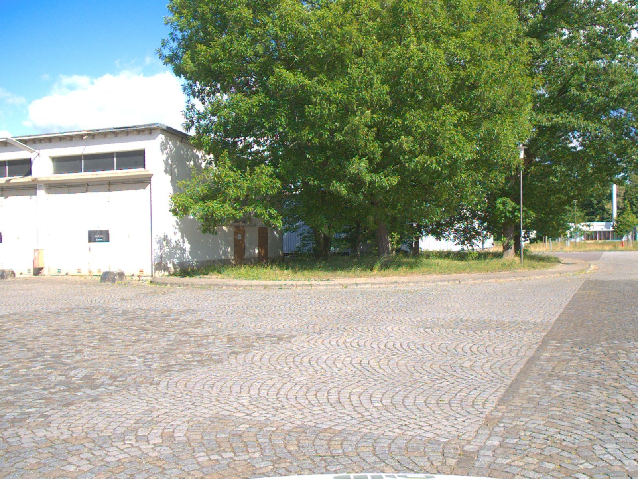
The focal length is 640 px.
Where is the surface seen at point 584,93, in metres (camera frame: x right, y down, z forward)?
(12.57, -6.60, 29.88)

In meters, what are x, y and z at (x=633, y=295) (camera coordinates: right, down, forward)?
(7.79, 1.32, 15.63)

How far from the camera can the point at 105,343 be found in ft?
33.2

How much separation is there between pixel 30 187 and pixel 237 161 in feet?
32.8

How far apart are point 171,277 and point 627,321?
693 inches

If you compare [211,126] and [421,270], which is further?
[421,270]

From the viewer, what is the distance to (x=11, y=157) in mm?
28527

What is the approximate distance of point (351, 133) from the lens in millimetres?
20439

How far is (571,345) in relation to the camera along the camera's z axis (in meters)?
8.60

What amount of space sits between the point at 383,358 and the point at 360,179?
14890 millimetres

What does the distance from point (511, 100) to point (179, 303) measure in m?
13.9

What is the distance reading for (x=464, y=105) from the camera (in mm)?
21887

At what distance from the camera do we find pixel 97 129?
2606 centimetres

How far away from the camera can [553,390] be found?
6165mm

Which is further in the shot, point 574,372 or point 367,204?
point 367,204

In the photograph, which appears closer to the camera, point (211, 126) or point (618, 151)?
point (211, 126)

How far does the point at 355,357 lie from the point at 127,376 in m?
2.75

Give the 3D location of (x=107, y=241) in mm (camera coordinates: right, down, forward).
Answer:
(-8591, 81, 26581)

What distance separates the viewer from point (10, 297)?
757 inches

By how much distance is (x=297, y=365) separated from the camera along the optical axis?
780 centimetres

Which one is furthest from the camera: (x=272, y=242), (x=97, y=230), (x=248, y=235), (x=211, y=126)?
(x=272, y=242)

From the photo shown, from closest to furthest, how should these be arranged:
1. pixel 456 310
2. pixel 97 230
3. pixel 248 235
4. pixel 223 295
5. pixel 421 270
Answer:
1. pixel 456 310
2. pixel 223 295
3. pixel 421 270
4. pixel 97 230
5. pixel 248 235

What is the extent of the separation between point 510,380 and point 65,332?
25.7 feet
